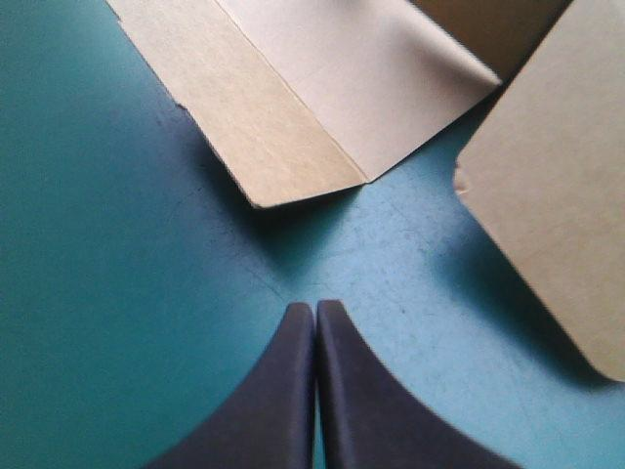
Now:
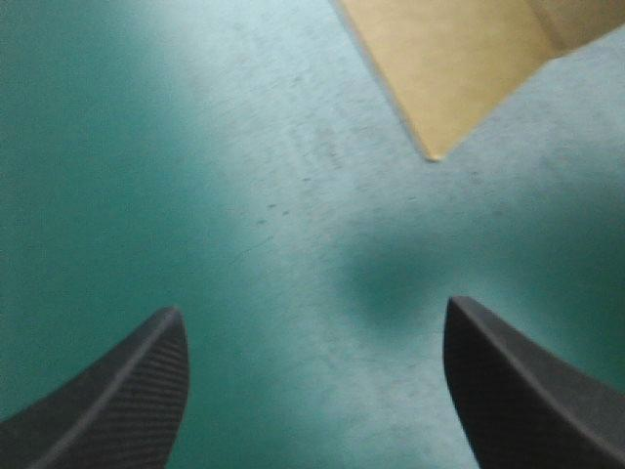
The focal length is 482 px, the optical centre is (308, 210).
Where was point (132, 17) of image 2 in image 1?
out of view
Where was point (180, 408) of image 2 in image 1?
on the gripper
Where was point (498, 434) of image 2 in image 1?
on the gripper
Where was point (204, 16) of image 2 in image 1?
out of view
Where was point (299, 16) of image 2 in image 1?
out of view
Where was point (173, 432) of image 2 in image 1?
on the gripper
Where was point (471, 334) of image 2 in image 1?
on the gripper
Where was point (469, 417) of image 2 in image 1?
on the gripper
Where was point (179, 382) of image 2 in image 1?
on the gripper
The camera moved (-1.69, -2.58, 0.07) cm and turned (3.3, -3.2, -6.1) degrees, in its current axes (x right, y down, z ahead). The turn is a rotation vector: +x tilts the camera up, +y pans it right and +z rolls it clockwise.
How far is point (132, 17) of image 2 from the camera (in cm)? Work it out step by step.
Match in image 1: out of view, so can't triangulate
Depth by eye ≈ 42.4 cm
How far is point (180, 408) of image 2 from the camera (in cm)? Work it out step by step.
Match in image 1: it moves with the camera, so can't triangulate
Depth by eye ≈ 11.4 cm
